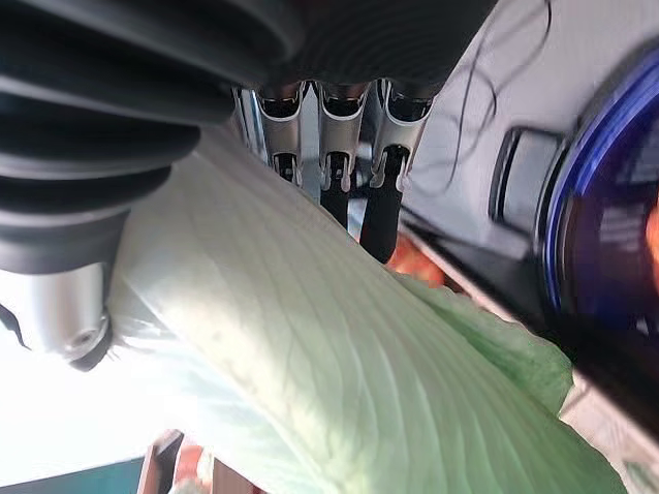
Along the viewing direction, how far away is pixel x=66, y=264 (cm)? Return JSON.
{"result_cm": 5.9}
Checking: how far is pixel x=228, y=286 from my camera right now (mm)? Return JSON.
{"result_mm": 79}
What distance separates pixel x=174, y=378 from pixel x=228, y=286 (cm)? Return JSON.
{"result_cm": 2.7}
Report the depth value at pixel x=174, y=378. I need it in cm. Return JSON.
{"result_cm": 7.9}
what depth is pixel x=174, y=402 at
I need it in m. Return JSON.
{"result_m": 0.081}
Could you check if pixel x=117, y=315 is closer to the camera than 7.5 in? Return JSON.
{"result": true}
